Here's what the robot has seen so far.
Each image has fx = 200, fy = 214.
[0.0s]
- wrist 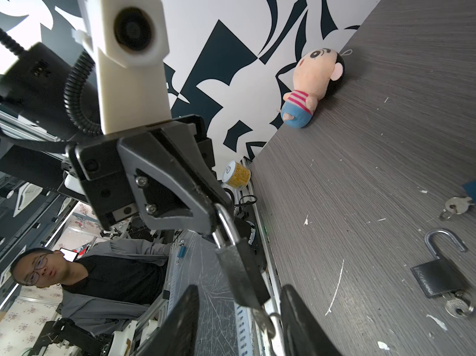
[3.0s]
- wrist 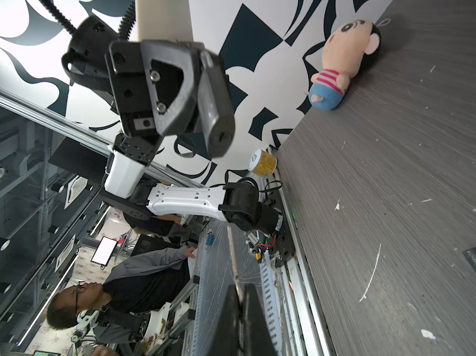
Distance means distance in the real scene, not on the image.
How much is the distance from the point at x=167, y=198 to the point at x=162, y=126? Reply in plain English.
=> The point at x=167, y=198 and the point at x=162, y=126 sit about 345 mm from each other.
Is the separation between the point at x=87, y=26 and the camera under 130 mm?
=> no
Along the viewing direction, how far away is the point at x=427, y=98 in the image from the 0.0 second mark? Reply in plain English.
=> In camera coordinates, the point at x=427, y=98 in the image from the 0.0 second mark has a depth of 293 mm.
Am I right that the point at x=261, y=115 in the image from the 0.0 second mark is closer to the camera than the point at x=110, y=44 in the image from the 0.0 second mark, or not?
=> no
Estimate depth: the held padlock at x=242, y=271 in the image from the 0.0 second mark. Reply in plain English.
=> The held padlock at x=242, y=271 in the image from the 0.0 second mark is at a depth of 93 mm.
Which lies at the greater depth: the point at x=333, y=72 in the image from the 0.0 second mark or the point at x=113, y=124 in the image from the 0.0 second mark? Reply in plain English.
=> As for the point at x=333, y=72 in the image from the 0.0 second mark and the point at x=113, y=124 in the image from the 0.0 second mark, the farther away is the point at x=333, y=72 in the image from the 0.0 second mark.
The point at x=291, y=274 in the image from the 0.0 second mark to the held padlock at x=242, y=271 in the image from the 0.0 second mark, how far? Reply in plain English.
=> The segment joining the point at x=291, y=274 in the image from the 0.0 second mark and the held padlock at x=242, y=271 in the image from the 0.0 second mark has a length of 308 mm.
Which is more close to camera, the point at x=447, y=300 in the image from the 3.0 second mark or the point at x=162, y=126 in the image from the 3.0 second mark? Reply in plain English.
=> Of the point at x=447, y=300 in the image from the 3.0 second mark and the point at x=162, y=126 in the image from the 3.0 second mark, the lower depth value goes to the point at x=162, y=126 in the image from the 3.0 second mark.
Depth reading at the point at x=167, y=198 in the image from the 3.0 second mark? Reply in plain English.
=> The point at x=167, y=198 in the image from the 3.0 second mark appears at a camera distance of 474 mm.
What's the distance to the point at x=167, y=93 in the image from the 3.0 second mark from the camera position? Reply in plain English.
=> The estimated depth of the point at x=167, y=93 in the image from the 3.0 second mark from the camera is 156 mm.
